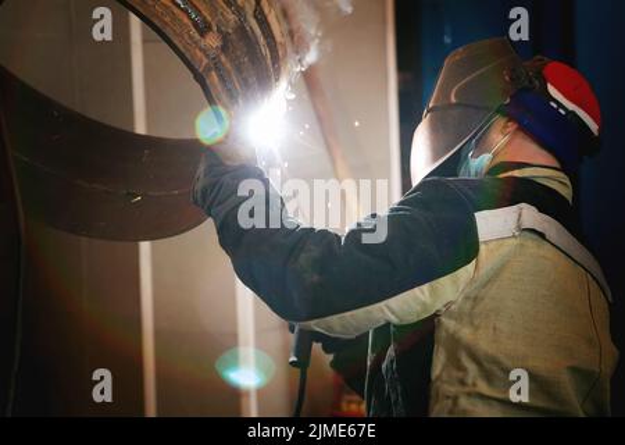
Looking through the camera, the work jacket is about 4ft away.
Seen from the camera, the protective mask lies at a depth of 4ft.
The spot at (x=454, y=160) sits 5ft from the camera.
The z-distance from the camera to the face shield is 5ft.
